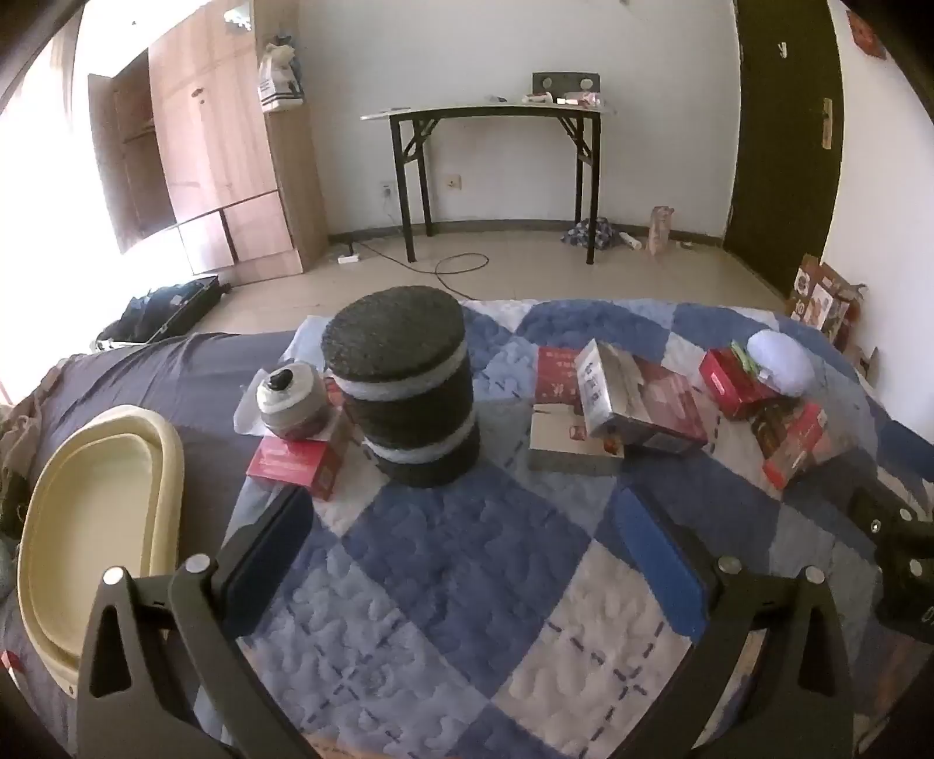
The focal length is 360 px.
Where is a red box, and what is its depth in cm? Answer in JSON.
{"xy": [737, 393], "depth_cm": 21.6}
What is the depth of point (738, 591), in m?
0.048
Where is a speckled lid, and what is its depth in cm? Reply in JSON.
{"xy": [397, 333], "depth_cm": 17.0}
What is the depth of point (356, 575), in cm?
18.9
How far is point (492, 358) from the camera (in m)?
0.298
